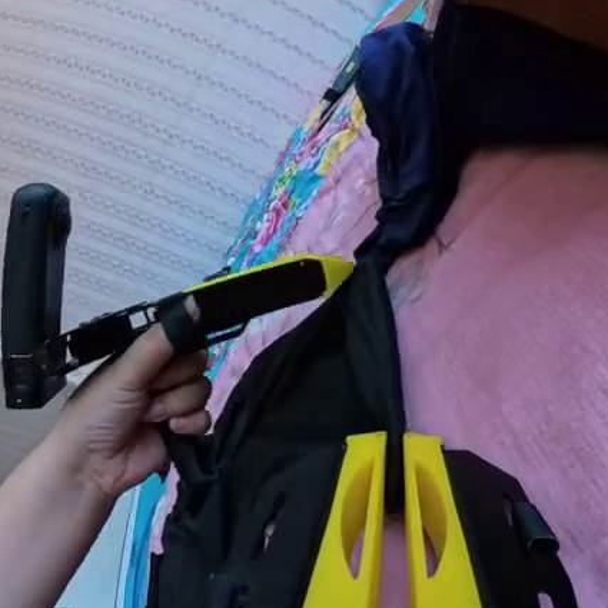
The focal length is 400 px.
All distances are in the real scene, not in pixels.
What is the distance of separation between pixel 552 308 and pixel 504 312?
0.103 ft

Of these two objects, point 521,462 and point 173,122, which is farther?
point 173,122

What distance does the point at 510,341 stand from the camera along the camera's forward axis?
0.602ft

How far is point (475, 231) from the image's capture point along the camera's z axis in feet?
0.86

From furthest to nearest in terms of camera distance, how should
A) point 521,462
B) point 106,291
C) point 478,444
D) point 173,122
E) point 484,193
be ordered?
point 106,291 → point 173,122 → point 484,193 → point 478,444 → point 521,462

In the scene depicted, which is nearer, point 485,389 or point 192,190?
point 485,389

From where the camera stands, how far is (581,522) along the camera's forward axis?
0.10 meters

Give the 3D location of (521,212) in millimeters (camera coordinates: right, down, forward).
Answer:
(127, -63, 227)

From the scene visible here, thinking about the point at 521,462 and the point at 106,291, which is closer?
the point at 521,462

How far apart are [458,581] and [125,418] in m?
0.20

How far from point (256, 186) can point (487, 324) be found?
2.04m

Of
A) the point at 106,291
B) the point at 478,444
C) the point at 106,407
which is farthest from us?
the point at 106,291

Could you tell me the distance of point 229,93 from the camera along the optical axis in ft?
6.18

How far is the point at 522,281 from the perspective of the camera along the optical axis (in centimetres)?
19.8

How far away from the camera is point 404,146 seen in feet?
0.93

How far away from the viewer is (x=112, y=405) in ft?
0.70

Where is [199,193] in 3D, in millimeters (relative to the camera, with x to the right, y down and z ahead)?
(-543, -582, 2115)

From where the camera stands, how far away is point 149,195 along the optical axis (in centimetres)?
208.8

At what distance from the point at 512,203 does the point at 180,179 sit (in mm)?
2063

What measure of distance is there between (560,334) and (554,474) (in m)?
0.07

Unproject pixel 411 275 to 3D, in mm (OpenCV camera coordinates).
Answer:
(80, -24, 304)

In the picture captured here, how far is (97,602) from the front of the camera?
53.17 inches

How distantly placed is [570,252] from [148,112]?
7.033 ft
